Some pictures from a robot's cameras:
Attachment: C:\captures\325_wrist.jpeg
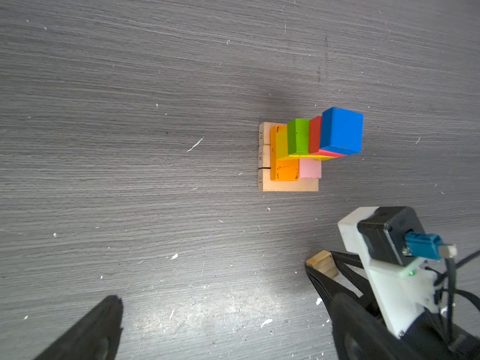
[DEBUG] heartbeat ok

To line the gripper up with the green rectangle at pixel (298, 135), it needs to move 70 millimetres to the right.
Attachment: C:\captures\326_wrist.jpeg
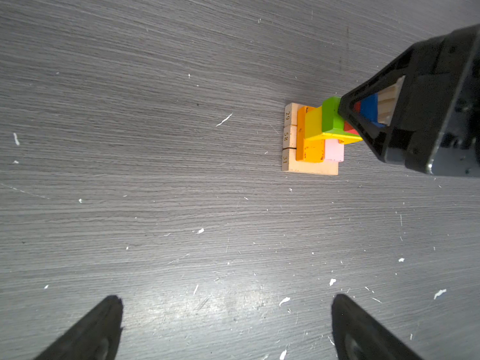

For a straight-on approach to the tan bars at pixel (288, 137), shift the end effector 80 millimetres to the right and 19 millimetres up.
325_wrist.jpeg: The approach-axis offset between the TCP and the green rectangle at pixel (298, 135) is 133 millimetres.
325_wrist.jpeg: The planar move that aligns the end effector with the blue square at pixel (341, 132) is 95 millimetres to the right and 45 millimetres up.
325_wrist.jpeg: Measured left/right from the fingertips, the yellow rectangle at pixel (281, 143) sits 63 millimetres to the right.
